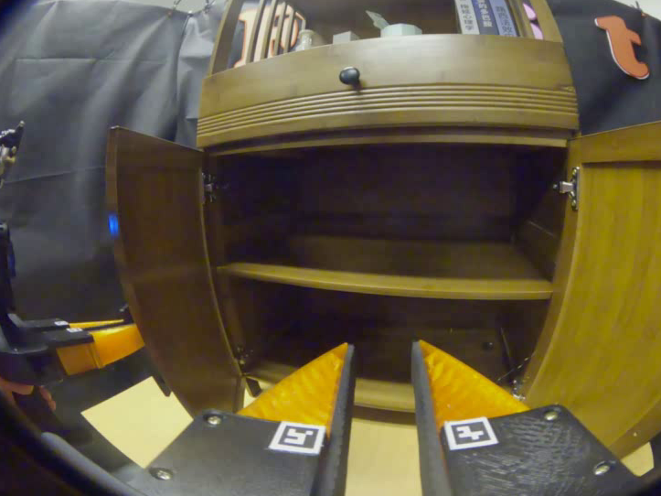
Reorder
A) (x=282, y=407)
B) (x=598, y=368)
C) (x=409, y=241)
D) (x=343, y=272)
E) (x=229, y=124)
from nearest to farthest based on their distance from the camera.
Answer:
(x=282, y=407) → (x=598, y=368) → (x=229, y=124) → (x=343, y=272) → (x=409, y=241)

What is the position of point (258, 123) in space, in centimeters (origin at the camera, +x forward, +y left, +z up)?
(35.6, 10.3, 18.5)

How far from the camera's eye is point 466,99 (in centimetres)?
25.5

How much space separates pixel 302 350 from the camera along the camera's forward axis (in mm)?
654

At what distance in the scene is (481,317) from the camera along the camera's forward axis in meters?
0.693

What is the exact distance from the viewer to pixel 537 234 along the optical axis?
40.2 cm

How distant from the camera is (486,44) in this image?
8.99 inches

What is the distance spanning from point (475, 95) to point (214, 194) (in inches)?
16.10

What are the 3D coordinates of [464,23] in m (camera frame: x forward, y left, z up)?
(0.377, -0.245, 0.504)

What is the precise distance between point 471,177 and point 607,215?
1.345 feet

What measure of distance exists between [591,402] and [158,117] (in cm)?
109.9

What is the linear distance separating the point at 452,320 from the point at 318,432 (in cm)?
75.0

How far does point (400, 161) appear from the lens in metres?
0.610

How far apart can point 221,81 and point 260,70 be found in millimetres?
76

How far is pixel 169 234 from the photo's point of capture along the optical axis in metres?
0.356

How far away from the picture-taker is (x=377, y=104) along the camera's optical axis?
0.961 feet

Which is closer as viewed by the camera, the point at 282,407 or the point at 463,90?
the point at 282,407

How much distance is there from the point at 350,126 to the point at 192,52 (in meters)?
0.831

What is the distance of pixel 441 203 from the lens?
23.62 inches

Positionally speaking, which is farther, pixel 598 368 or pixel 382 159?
pixel 382 159

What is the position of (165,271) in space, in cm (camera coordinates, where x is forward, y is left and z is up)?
(34.8, 21.9, -3.8)

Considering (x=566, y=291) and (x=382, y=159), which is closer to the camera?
(x=566, y=291)

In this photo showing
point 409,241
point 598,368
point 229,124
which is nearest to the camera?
point 598,368
